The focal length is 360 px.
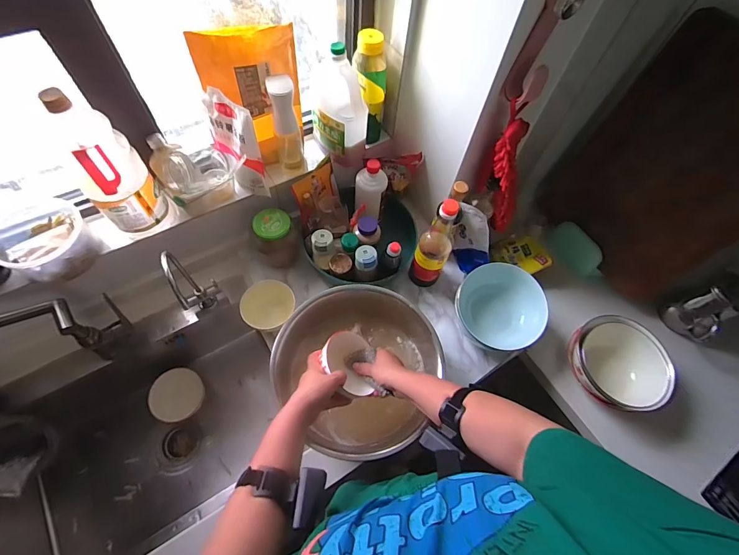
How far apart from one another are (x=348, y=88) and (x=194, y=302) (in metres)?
0.57

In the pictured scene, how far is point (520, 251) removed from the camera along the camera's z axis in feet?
3.10

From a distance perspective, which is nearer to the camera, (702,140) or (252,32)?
(252,32)

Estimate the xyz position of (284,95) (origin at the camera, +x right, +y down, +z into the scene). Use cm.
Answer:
(-16.2, -34.7, 69.4)

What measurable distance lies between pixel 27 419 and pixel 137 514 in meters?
0.32

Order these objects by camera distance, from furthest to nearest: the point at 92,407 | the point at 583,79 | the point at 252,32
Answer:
the point at 92,407 > the point at 583,79 > the point at 252,32

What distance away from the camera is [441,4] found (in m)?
0.65

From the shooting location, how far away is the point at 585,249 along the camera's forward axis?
95.7cm

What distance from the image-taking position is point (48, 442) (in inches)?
29.59

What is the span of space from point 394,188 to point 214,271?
505mm

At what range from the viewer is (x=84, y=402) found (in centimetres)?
90.3

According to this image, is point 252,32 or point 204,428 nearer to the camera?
point 252,32

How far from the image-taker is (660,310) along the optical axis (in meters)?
0.94

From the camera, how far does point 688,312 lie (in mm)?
873

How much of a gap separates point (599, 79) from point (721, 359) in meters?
0.72

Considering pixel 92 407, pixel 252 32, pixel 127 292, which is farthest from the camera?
pixel 92 407

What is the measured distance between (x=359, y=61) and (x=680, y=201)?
80.1cm

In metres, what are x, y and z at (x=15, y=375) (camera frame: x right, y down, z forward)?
(-0.772, 0.213, 0.792)

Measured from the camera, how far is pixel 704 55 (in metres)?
0.68

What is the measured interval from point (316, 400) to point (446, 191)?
57.4cm

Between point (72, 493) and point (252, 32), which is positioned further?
point (72, 493)

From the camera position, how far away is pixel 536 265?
93.2 centimetres

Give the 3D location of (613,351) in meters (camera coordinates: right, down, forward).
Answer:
(0.564, 0.172, 0.840)
